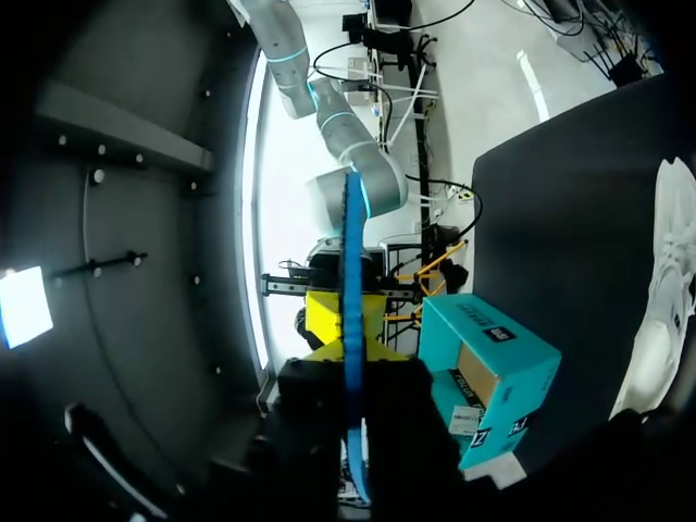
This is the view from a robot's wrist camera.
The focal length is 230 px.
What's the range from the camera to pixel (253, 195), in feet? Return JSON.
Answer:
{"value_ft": 10.0}
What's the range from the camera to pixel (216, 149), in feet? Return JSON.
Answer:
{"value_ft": 8.8}
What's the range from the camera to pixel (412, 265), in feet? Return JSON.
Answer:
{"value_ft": 10.3}
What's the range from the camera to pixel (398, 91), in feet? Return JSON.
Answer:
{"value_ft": 8.4}
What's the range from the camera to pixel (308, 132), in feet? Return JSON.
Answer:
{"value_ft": 9.5}
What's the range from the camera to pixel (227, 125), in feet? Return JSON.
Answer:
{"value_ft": 8.7}
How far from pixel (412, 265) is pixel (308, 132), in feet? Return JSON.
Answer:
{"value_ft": 7.9}
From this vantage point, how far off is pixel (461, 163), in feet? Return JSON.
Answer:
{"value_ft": 6.5}
